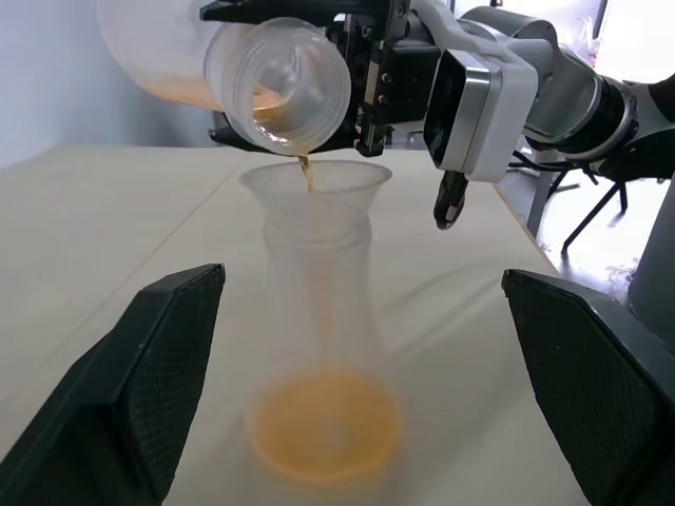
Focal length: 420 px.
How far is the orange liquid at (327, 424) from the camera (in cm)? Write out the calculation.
Real size ≈ 8.1 cm
Endpoints: (251, 441), (397, 409)
Size in pixels = sqrt((397 - 251)^2 + (441 - 409)^2) = 149 px
Distance = focal length * real size / size in pixels = 420 * 8.1 / 149 = 22.8 cm
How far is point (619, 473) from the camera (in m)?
0.062
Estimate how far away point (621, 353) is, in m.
0.061
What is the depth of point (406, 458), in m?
0.204
